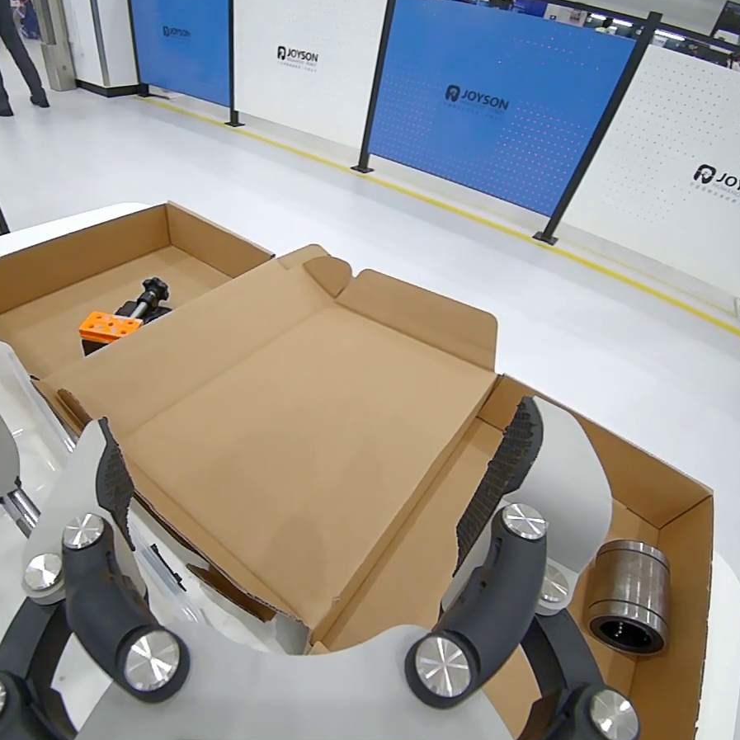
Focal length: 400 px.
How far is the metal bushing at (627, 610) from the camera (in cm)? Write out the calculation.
Physical size: about 8.4 cm
Opposite edges: (622, 652), (636, 540)
Size in pixels = sqrt((636 - 622)^2 + (652 - 540)^2) = 113 px
Depth = focal length * physical size / size in pixels = 400 * 8.4 / 113 = 29.7 cm
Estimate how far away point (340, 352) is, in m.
0.412
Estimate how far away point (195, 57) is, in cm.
323.6
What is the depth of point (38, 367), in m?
0.427
